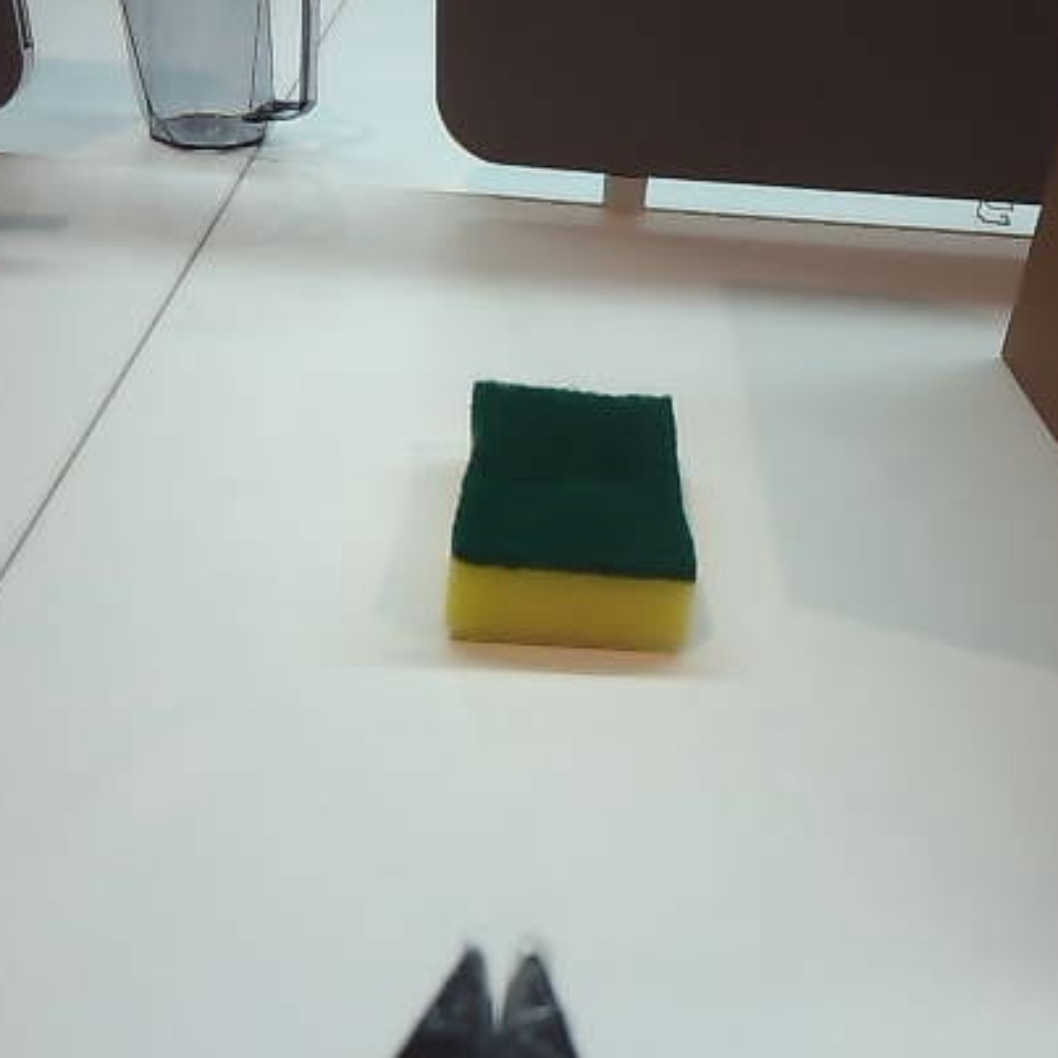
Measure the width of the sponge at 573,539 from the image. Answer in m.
0.068
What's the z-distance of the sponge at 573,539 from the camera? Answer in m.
0.338
